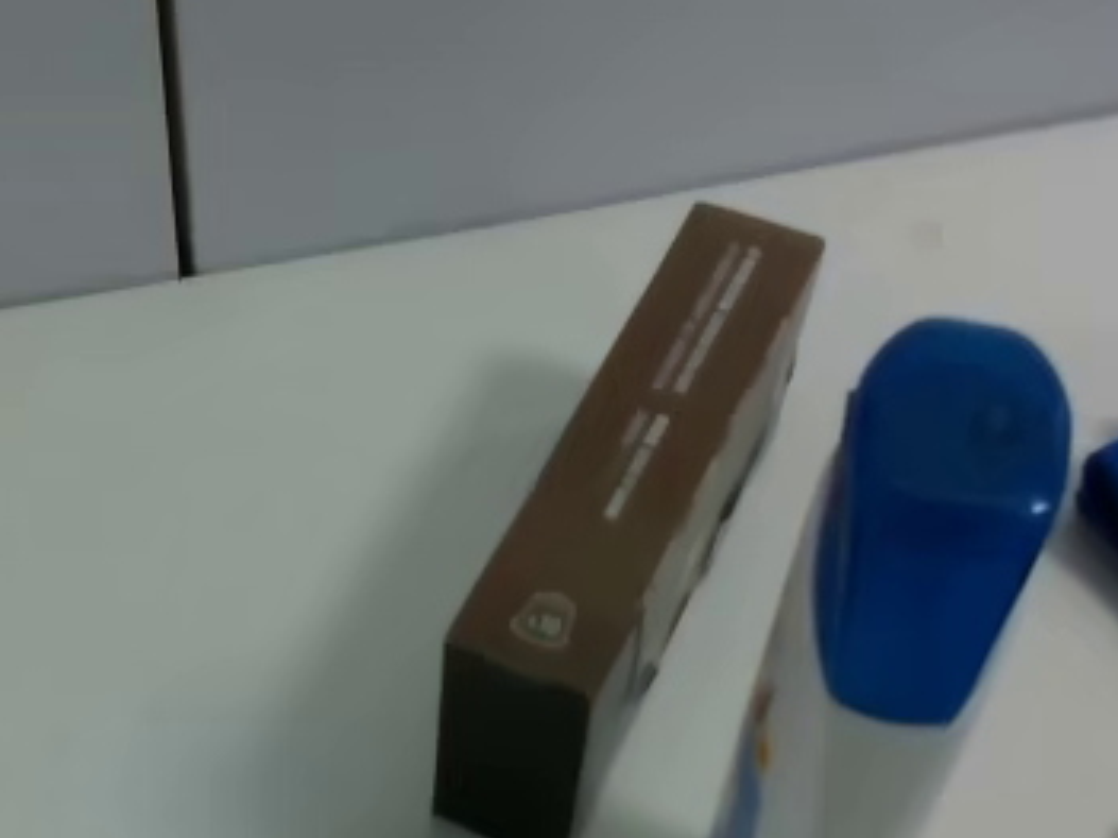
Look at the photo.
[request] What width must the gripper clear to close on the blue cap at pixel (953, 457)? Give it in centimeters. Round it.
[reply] Approximately 3 cm
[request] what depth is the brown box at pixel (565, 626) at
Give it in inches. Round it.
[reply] Approximately 15 in
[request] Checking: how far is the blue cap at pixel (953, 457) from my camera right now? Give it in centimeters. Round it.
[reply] Approximately 29 cm
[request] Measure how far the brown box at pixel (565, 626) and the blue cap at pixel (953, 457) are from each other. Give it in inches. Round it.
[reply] Approximately 4 in
